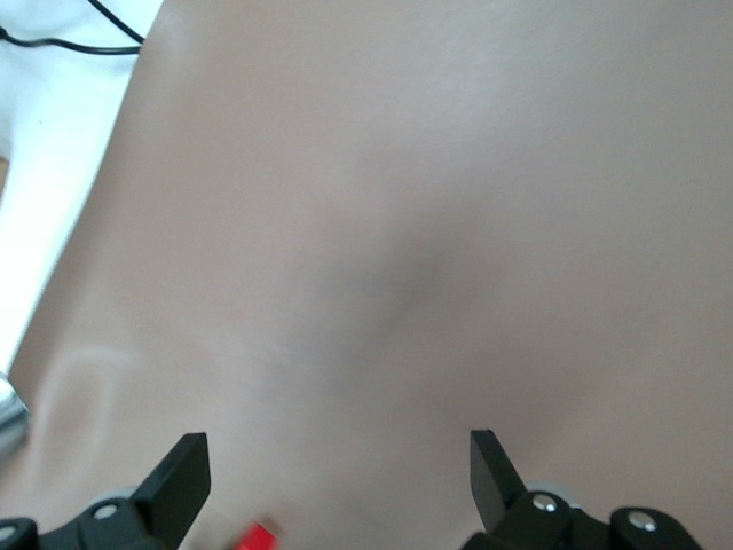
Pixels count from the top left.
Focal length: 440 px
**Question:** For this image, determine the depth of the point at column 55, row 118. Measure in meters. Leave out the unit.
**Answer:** 0.436

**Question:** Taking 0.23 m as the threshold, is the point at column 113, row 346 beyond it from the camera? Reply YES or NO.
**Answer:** YES

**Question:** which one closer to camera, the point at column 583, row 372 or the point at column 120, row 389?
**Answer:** point at column 583, row 372

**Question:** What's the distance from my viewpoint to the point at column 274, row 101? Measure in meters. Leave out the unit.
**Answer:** 0.404

